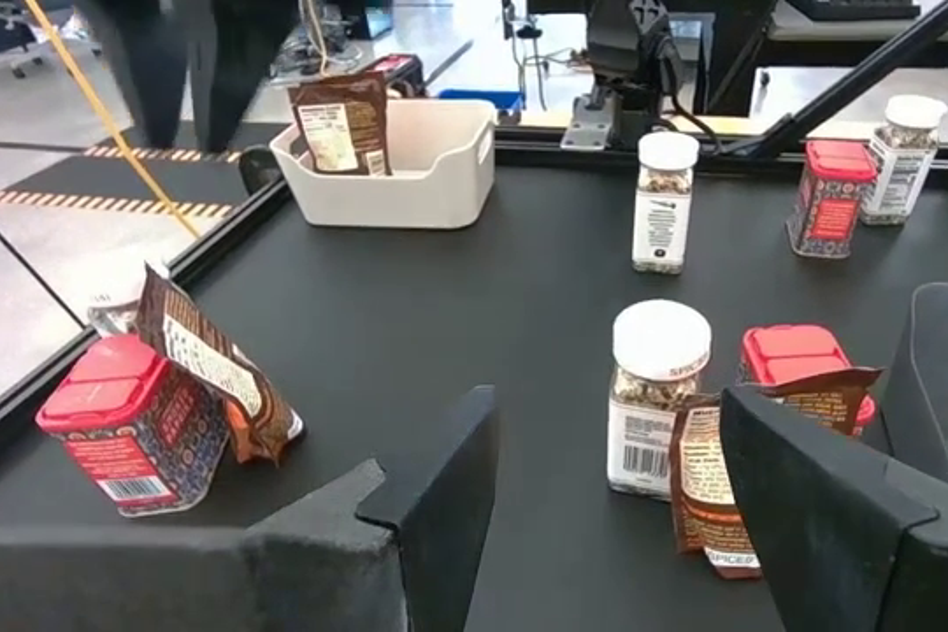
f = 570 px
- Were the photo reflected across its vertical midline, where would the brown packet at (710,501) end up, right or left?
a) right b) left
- b) left
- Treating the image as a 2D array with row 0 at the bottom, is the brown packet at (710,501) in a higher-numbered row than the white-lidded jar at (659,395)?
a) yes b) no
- b) no
